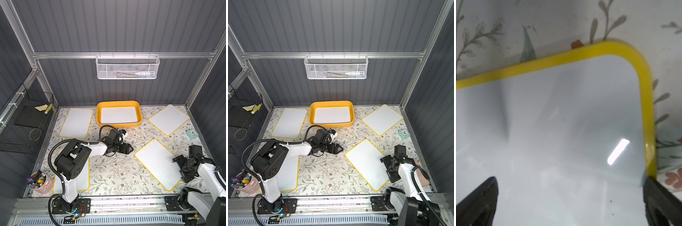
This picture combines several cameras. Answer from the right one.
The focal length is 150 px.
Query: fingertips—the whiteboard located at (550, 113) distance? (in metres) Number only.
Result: 0.046
